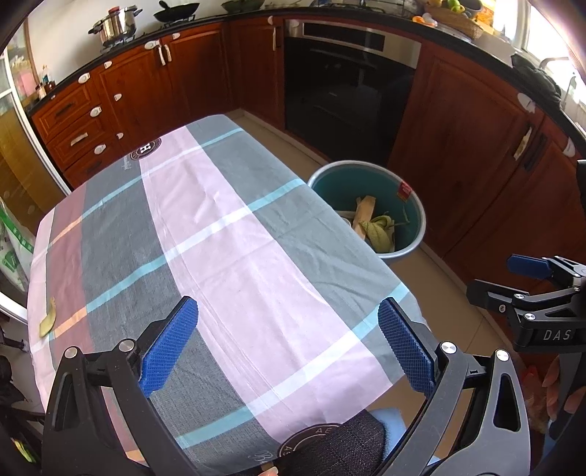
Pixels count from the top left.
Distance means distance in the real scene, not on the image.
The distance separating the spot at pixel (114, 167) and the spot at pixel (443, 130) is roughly 84.6 cm.
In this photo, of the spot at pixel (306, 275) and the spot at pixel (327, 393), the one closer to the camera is the spot at pixel (327, 393).
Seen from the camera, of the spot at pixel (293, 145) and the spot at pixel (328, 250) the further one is the spot at pixel (293, 145).
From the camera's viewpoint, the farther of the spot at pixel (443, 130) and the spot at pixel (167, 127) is the spot at pixel (167, 127).
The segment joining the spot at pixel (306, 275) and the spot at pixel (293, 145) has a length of 109.7 cm.
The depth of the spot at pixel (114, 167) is 39.0 cm.
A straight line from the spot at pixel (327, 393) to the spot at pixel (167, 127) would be 146.8 cm long.
